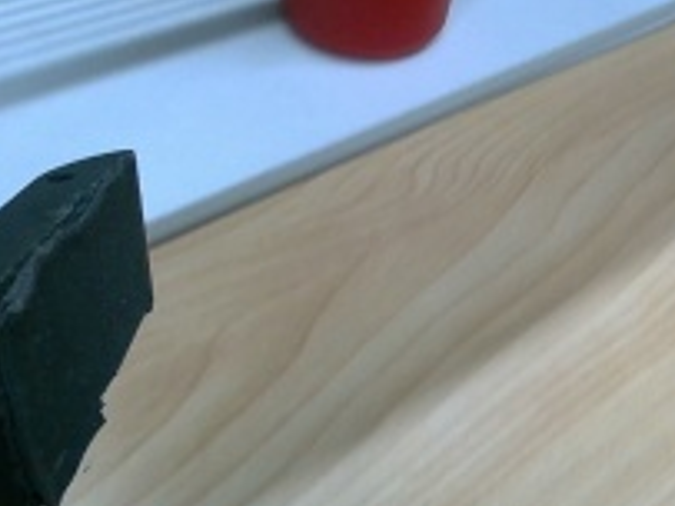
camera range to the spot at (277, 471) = 201 mm
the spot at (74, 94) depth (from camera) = 283 mm
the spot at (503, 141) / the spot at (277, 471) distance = 163 mm
